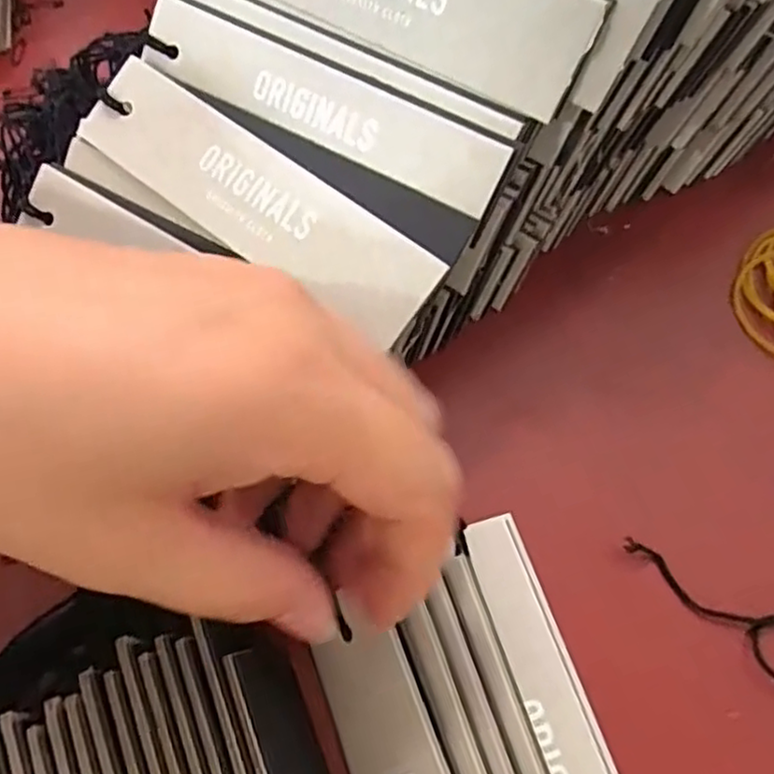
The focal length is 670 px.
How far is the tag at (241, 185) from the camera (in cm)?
20.2
